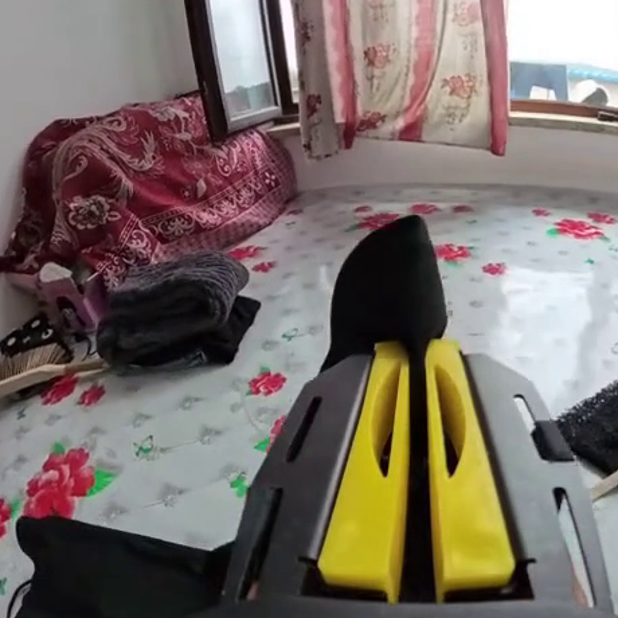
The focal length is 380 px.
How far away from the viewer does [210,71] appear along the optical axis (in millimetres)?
1511

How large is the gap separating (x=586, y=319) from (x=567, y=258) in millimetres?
375

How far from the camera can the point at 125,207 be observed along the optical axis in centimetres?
131.2

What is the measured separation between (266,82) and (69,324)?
1607 mm

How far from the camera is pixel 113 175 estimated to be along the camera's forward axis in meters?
1.290

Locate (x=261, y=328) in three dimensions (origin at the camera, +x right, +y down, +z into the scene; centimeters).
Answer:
(-13.6, 5.2, 106.8)

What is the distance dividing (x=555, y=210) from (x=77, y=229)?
1.958 metres

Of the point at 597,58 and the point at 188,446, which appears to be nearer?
the point at 188,446

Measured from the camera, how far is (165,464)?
712 millimetres

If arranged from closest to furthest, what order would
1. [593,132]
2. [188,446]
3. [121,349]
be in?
[188,446] → [121,349] → [593,132]

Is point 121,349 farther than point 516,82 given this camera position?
No

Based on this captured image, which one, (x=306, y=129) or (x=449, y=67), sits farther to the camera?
(x=306, y=129)

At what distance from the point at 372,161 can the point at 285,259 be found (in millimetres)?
851

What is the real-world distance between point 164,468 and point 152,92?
200.1 centimetres

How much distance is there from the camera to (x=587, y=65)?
141.3 centimetres

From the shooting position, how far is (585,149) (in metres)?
1.406

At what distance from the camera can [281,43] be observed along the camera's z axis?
1.904 metres

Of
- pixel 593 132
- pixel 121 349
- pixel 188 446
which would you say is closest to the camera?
pixel 188 446

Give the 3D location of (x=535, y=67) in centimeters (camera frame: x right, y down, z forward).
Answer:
(111.7, -135.2, 155.9)

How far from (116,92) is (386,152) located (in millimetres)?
1438

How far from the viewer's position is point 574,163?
1.472 meters

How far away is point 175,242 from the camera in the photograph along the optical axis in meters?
1.452

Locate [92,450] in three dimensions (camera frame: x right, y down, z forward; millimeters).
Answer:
(-525, 308, 789)
